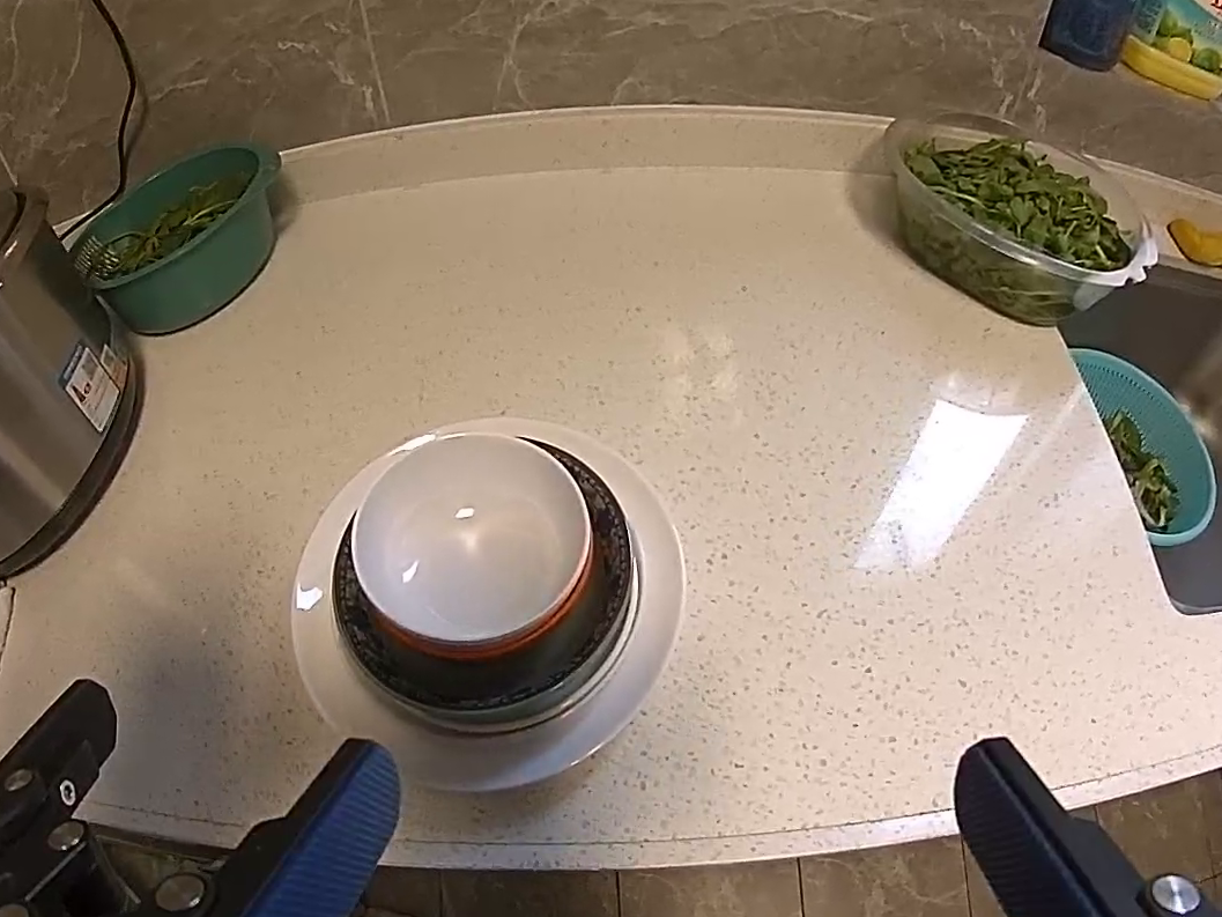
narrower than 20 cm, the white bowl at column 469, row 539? yes
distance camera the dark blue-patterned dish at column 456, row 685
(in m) approximately 0.311 m
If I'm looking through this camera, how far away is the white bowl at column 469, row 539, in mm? approximately 355 mm
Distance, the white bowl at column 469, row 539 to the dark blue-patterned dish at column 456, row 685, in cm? approximately 8.1 cm
